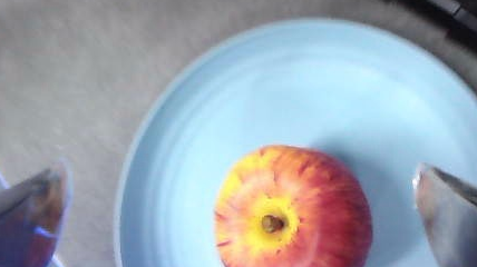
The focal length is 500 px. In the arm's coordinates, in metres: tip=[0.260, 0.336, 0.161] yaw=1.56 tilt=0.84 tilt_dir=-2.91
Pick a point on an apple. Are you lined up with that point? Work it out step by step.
Apple: at (293, 224)
Where the gripper would land if lowered vertically: (292, 224)
Offset right in the image ≈ 0.001 m
Offset up in the image ≈ 0.000 m
Image right, in the arm's axes = (cos(yaw), sin(yaw)) = (cos(1.56), sin(1.56)) = (0.011, 1.000)
Image up, in the arm's axes = (-sin(yaw), cos(yaw)) = (-1.000, 0.011)
Move = offset right * image right + offset up * image up = 0.001 * (0.011, 1.000) + 0.000 * (-1.000, 0.011) = (0.000, 0.001) m
Goal = tip + move = (0.260, 0.336) + (0.000, 0.001) = (0.260, 0.337) m
Length of the move = sqrt(0.000^2 + 0.001^2) = 0.001 m
Lined up (within 0.02 m)? 0.001 < 0.02, so yes
